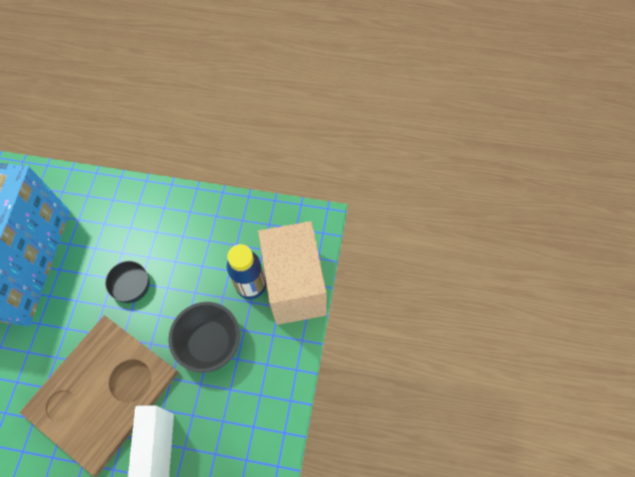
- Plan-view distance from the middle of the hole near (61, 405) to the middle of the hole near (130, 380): 8.9 centimetres
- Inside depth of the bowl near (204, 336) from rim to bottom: 2.9 centimetres
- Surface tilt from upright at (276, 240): 90°
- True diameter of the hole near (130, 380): 5.5 centimetres
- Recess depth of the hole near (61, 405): 0.4 centimetres
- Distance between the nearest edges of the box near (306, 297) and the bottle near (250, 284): 0.4 centimetres
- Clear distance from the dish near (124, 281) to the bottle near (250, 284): 11.7 centimetres
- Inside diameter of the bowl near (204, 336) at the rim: 8.4 centimetres
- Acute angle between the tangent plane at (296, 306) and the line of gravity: 0°
